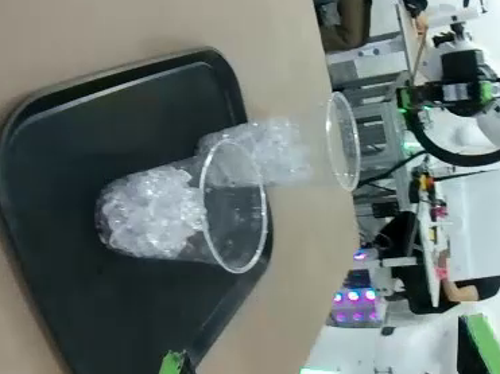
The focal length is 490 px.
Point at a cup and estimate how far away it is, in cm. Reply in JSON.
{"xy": [185, 209], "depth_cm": 30.0}
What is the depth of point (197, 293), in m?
0.456
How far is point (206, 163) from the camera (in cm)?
29.8
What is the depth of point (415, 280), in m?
3.263
